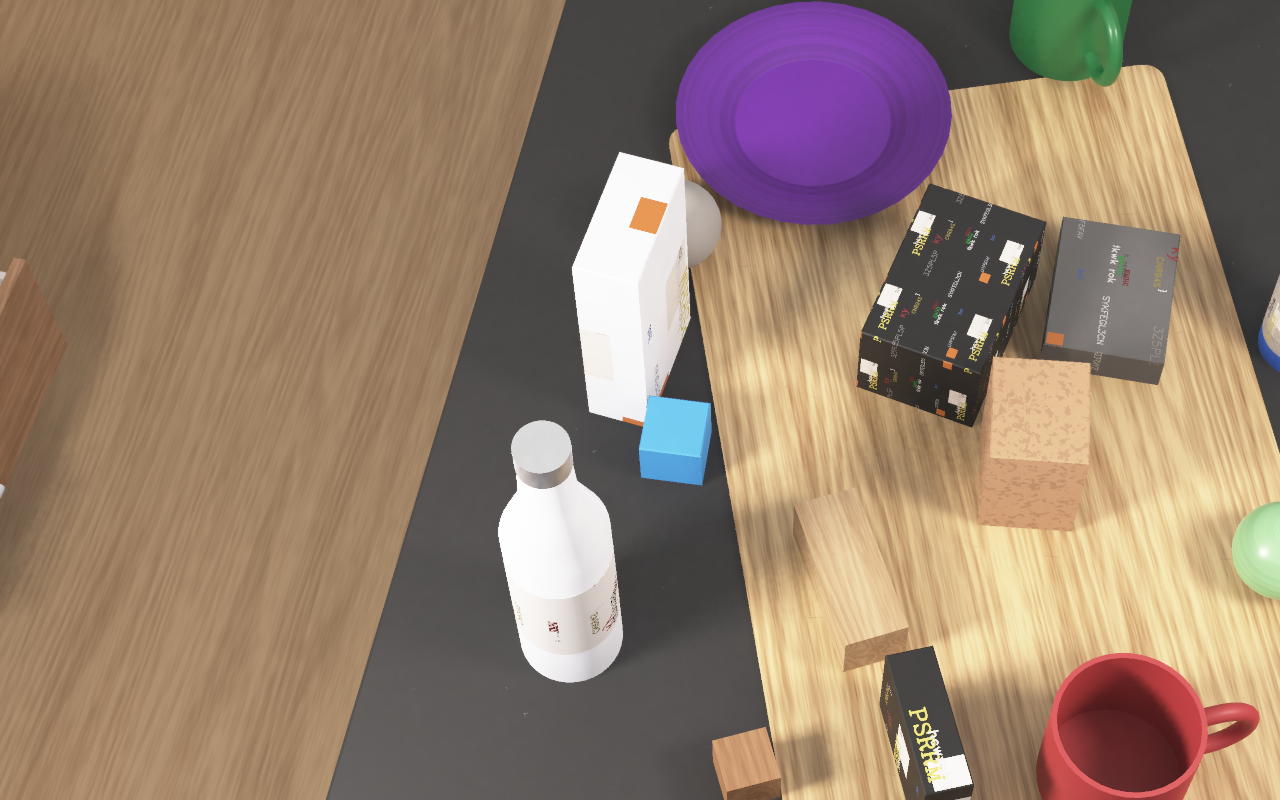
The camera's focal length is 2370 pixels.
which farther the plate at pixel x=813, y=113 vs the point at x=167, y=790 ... The point at x=167, y=790.
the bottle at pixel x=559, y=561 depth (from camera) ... 1.24m.
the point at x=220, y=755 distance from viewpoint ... 2.28m.
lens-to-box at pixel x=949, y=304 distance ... 1.40m.
